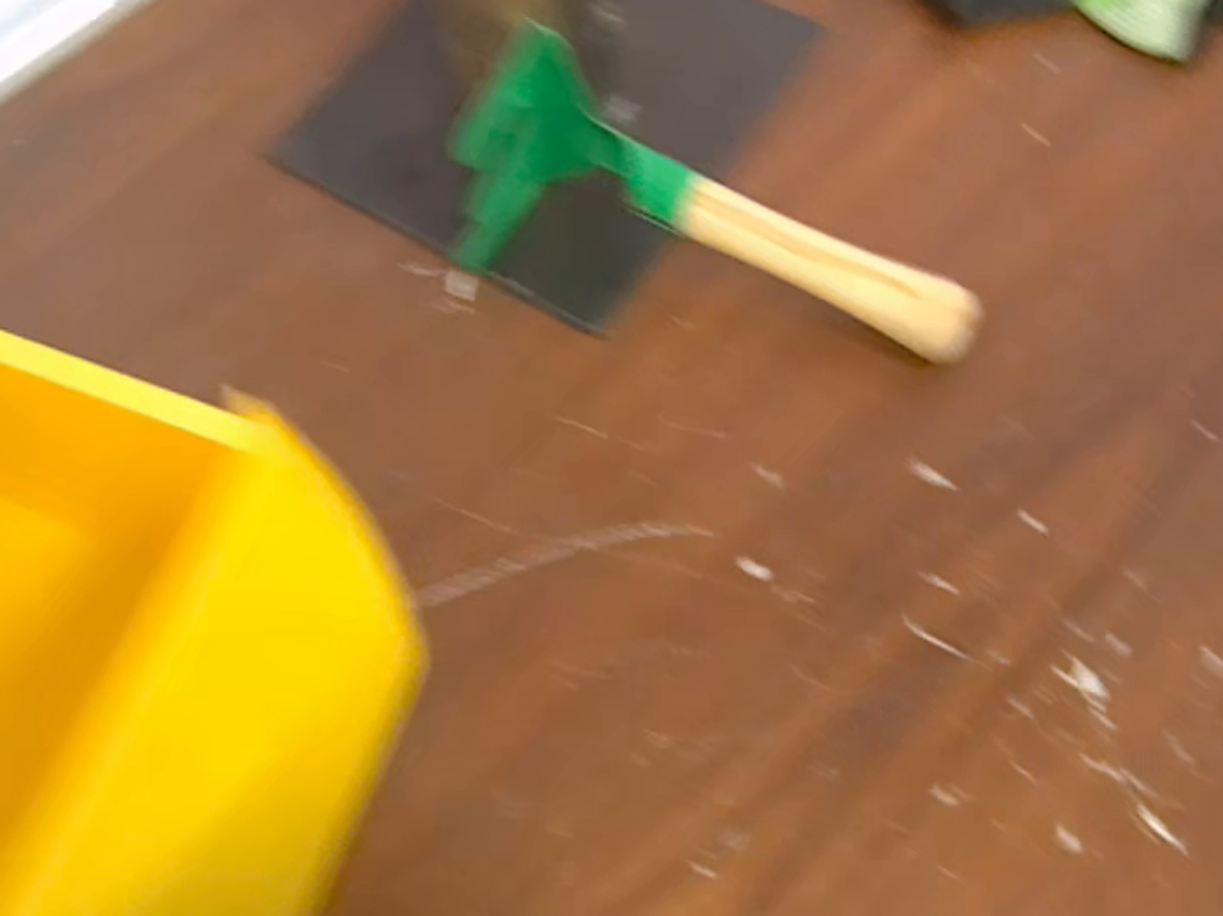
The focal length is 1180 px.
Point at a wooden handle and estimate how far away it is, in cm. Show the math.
Location: (922, 309)
Endpoints: (687, 193), (973, 336)
Size in the image = sqrt((973 - 687)^2 + (336 - 193)^2) = 320 px
Actual size ≈ 9.3 cm
Distance from the camera = focal length * actual size / size in the image = 1180 * 9.3 / 320 = 34.3 cm
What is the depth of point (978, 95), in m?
0.405
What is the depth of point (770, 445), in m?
0.350
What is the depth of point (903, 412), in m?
0.352
